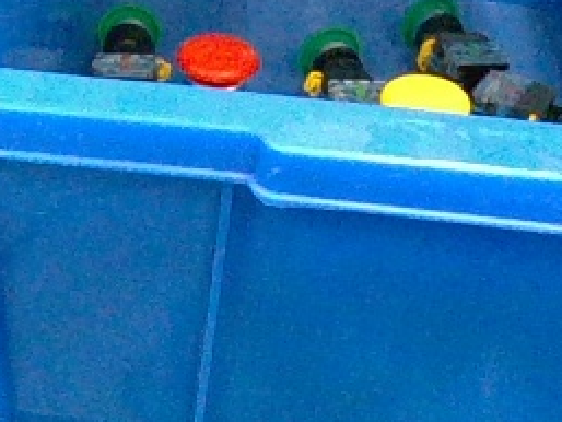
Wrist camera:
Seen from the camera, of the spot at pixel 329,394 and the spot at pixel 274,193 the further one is the spot at pixel 329,394.
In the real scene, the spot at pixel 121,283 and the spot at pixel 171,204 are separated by 0.03 m, point to point.
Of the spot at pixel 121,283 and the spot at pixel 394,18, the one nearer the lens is the spot at pixel 121,283.
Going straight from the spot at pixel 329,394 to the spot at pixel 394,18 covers 0.42 m.
